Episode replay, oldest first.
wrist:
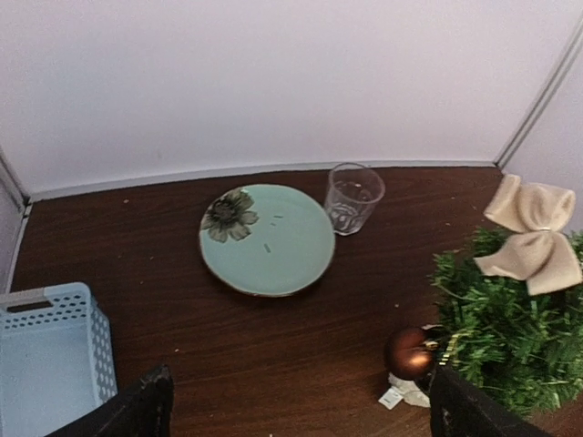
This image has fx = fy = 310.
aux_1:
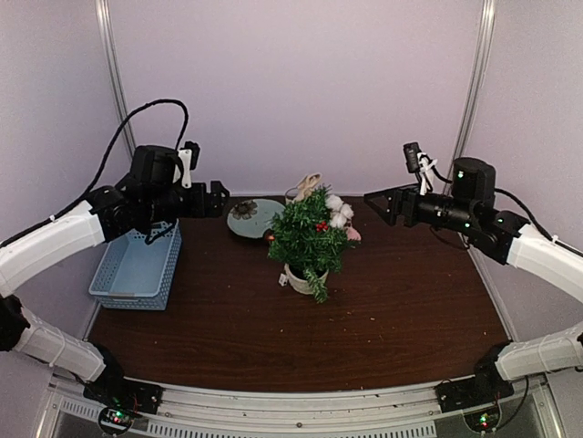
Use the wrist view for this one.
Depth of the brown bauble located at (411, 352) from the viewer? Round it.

22 cm

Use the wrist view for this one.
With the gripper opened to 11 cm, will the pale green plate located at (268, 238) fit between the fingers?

no

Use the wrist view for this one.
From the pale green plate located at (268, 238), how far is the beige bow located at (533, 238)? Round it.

35 cm

